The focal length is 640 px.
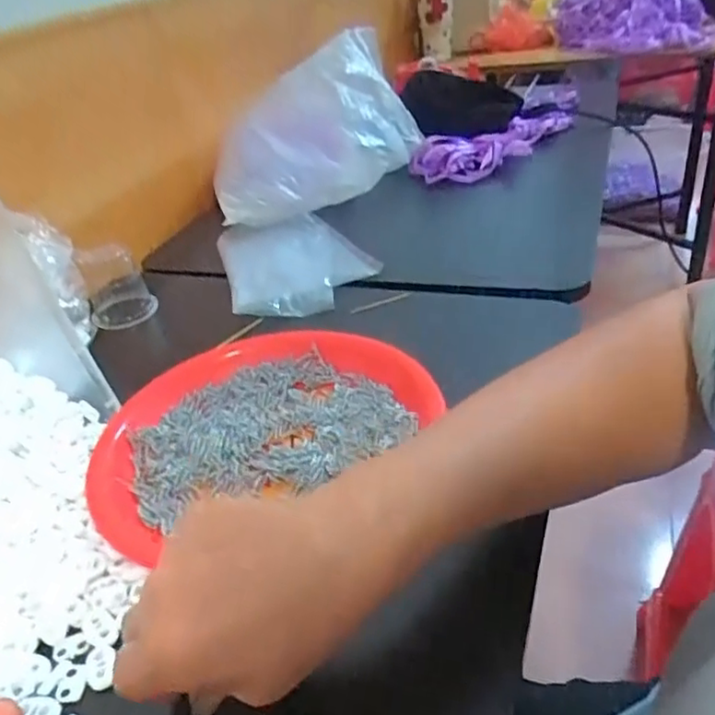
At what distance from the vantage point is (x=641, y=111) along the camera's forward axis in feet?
7.32

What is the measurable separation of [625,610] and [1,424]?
3.689 feet

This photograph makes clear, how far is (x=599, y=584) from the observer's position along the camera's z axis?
118.2 centimetres

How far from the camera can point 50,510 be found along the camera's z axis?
1.301 ft

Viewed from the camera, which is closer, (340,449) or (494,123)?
(340,449)

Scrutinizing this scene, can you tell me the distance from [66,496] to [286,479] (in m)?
0.14

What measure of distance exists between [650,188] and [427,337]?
2.34m

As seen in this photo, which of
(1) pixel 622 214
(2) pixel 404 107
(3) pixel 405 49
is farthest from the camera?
(1) pixel 622 214

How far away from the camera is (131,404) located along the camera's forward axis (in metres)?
0.47

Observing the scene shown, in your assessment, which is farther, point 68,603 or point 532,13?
point 532,13

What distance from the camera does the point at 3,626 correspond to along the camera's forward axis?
0.33 m

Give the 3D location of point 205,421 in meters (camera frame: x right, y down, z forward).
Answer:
(-0.110, 0.046, 0.464)

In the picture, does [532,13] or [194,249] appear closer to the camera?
[194,249]

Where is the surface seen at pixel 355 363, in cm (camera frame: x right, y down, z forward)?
(-0.2, 0.5, 49.4)

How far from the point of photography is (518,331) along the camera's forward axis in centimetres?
59.2

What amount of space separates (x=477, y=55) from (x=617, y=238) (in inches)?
35.27

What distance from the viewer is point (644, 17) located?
1570mm

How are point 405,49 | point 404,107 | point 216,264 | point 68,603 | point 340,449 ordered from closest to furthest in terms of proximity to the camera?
1. point 68,603
2. point 340,449
3. point 216,264
4. point 404,107
5. point 405,49

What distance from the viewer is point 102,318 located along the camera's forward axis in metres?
0.63

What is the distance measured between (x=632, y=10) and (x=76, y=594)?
5.806ft

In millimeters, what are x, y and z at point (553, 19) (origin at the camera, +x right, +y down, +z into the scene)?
(516, -889, 1689)

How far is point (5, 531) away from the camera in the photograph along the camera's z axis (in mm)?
379

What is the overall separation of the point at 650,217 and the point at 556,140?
154.3 cm
